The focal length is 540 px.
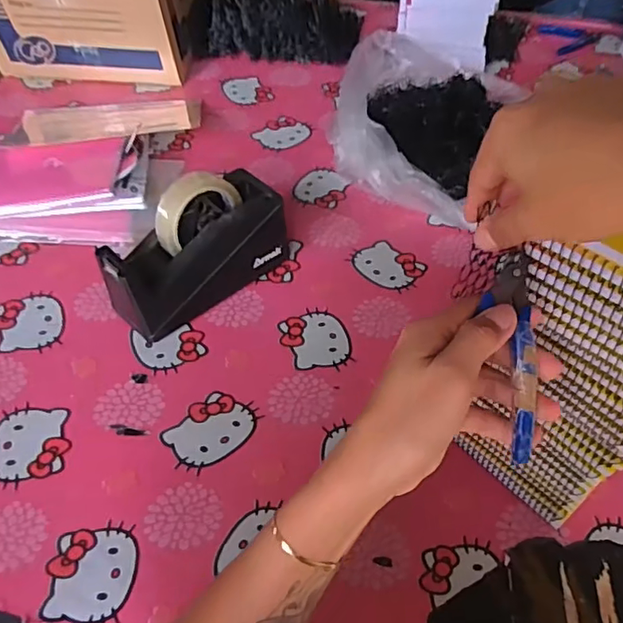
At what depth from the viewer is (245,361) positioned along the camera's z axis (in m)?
0.60

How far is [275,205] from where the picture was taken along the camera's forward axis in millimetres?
642

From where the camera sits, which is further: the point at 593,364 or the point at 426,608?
the point at 426,608

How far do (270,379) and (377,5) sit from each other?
0.93 meters

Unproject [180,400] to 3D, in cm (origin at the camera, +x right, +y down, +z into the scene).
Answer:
(-13.2, 9.7, 57.0)

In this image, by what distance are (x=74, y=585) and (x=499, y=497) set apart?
0.38 meters

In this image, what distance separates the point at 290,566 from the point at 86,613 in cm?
26.0

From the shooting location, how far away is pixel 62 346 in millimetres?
634

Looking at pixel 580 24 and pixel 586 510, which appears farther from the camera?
pixel 580 24

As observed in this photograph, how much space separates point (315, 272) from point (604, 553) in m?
0.45

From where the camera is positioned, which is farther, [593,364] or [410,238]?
[410,238]

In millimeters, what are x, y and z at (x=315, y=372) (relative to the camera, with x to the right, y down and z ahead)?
(7, 70, 587)

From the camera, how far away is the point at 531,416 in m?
0.29

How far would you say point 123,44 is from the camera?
3.170ft

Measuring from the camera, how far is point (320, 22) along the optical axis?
1037 mm

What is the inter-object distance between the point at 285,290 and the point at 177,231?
0.14 m

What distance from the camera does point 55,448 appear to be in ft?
1.78

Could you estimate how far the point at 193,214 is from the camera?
0.60 m

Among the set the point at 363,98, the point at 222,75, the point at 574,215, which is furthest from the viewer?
the point at 222,75

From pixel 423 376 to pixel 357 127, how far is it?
56.8cm

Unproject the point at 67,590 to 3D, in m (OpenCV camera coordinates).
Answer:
(-0.203, 0.236, 0.446)

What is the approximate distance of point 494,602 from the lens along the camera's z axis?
409mm

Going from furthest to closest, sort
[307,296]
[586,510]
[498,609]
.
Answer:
1. [307,296]
2. [586,510]
3. [498,609]
